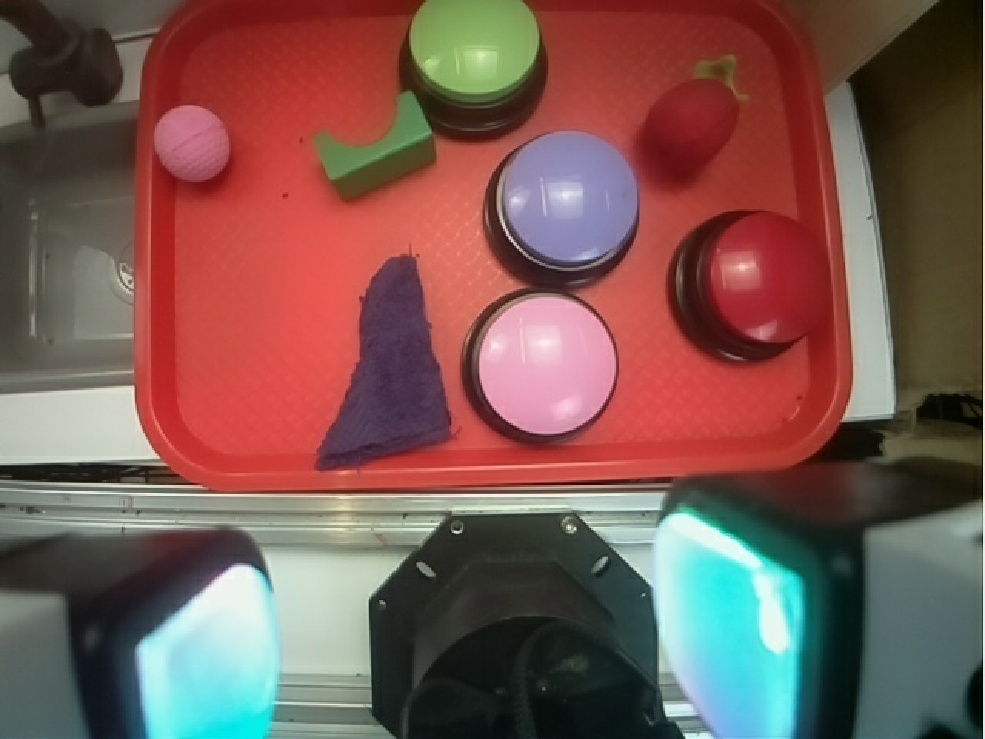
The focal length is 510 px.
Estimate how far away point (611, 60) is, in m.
0.302
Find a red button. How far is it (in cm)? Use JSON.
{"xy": [754, 282], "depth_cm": 26.2}
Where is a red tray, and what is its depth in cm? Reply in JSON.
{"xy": [262, 337], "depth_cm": 29.5}
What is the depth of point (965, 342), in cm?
26.0
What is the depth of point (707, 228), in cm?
28.1
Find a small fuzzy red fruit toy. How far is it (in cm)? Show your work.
Position in the image: (687, 123)
Opposite edges: (653, 157), (732, 86)
Apparent span = √((732 − 653)² + (157 − 86)²) = 106 px
Physical span ≈ 5.6 cm
Distance from the camera = focal length × physical span / apparent span = 510 × 5.6 / 106 = 26.9 cm
